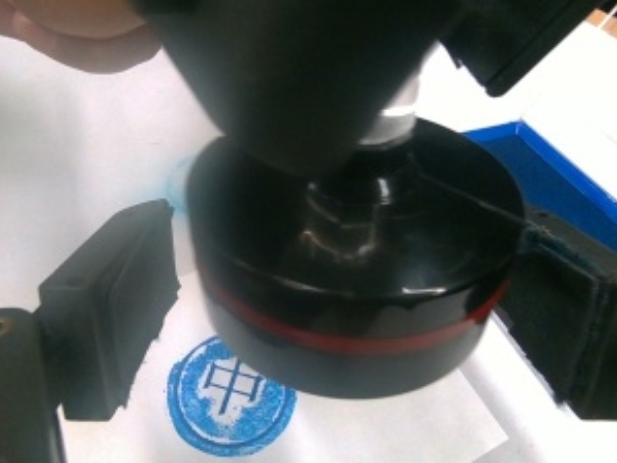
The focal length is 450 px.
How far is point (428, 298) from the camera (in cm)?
7.7
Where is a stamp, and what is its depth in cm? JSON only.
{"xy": [230, 406], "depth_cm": 15.0}
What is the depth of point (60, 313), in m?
0.064
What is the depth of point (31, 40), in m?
0.126
